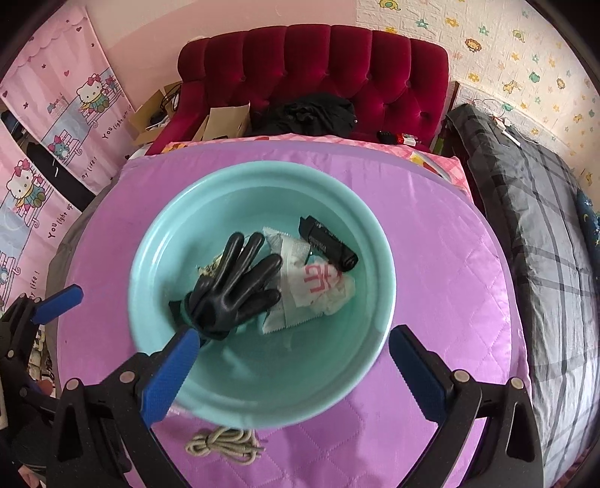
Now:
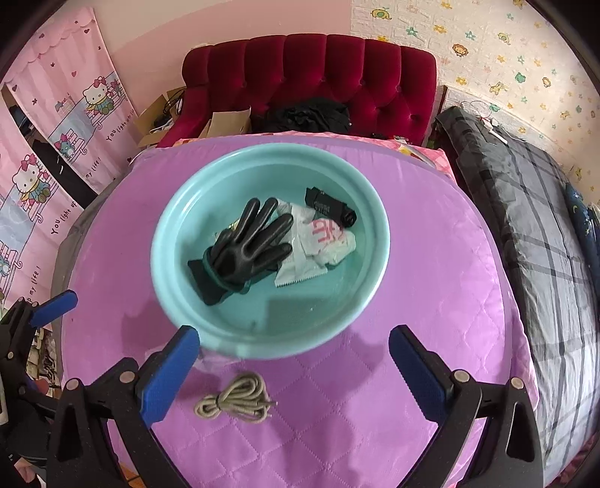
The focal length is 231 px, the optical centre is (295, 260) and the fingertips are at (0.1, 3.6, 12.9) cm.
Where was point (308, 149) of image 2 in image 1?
[303, 169]
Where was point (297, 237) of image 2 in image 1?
[286, 283]
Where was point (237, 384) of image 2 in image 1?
[226, 429]
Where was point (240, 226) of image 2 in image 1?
[221, 267]
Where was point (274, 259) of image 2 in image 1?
[261, 306]
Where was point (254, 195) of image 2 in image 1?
[239, 225]
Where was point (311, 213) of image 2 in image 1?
[305, 249]
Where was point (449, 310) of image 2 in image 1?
[455, 356]
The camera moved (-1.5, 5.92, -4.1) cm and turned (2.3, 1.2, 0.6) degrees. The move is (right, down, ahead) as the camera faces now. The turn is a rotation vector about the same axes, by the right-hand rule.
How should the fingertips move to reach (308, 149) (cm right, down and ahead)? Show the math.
Match in image 1: (303, 169)
Lens distortion: too large to triangulate
Depth ≈ 28.4 cm
Right of the camera ≈ 1.8 cm
Down from the camera ≈ -14.9 cm
From the fingertips = (right, down, depth) - fingertips = (1.8, -14.9, 28.4) - (0.1, 3.6, 12.9) = (1.7, -18.5, 15.5) cm
Between the fingers? no
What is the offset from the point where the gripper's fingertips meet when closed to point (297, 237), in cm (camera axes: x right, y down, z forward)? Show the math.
Match in image 1: (286, 283)
Lens distortion: small
Without the rotation = (286, 283) rotated by (-2.3, -1.2, -0.6) degrees = (281, 293)
Shift in y = 293 - 237 = 56 px
Pixels from centre = 293 - 260 = 33 px
Depth = (focal length × move down - pixels from centre × move ahead) / shift = (231 × 5.92 - 33 × (-4.1)) / 56 = (1367.52 - (-135.3)) / 56 = 1502.82 / 56 = 26.8 cm
Right of the camera = (x - centre x) × depth / focal length = (297 - 295) × 26.8 / 231 = 0.2 cm
Down from the camera = (y - centre y) × depth / focal length = (237 - 260) × 26.8 / 231 = -2.7 cm
From the fingertips = (right, down, depth) - fingertips = (0.2, -2.7, 26.8) - (0.1, 3.6, 12.9) = (0.1, -6.3, 13.9) cm
Between the fingers? no
